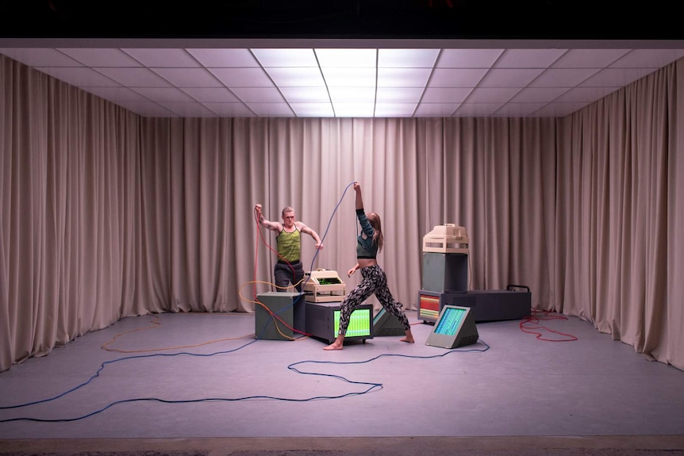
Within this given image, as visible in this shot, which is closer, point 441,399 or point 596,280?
point 441,399

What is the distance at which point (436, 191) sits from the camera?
26.0ft

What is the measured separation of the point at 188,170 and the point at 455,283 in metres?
4.04

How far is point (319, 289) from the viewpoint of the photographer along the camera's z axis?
229 inches

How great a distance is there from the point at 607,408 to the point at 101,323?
5.39 metres

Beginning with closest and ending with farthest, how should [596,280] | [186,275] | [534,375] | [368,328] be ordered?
[534,375] → [368,328] → [596,280] → [186,275]

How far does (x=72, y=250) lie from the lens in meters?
5.90

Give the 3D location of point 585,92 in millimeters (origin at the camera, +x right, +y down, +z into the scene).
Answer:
(2721, -1518, 6227)

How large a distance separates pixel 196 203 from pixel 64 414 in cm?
477

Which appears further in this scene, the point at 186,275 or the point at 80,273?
the point at 186,275

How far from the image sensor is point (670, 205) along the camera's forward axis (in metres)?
4.86

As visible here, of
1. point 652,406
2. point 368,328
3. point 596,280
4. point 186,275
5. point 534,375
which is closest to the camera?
point 652,406

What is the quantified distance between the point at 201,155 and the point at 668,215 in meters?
5.80

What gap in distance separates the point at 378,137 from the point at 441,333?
3418 millimetres

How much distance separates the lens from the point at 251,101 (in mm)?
6801

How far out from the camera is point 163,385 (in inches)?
161

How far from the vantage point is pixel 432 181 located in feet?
26.0

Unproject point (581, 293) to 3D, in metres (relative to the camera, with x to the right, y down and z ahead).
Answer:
(3.08, 0.84, 7.17)

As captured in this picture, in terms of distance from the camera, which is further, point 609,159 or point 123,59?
point 609,159

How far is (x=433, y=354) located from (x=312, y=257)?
3.05m

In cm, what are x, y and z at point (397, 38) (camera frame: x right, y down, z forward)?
(24, -81, 238)

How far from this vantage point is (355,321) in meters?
5.54

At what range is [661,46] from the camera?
2447mm
